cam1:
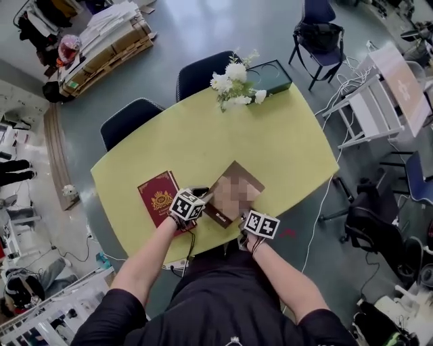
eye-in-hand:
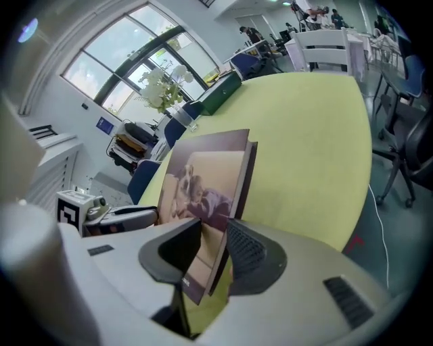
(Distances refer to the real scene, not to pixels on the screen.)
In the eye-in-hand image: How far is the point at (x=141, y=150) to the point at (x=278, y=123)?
about 2738 millimetres
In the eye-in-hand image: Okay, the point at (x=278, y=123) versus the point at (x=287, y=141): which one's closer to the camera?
the point at (x=287, y=141)
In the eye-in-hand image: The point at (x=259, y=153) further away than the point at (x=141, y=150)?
no
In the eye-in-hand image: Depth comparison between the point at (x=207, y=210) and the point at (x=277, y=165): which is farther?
the point at (x=277, y=165)
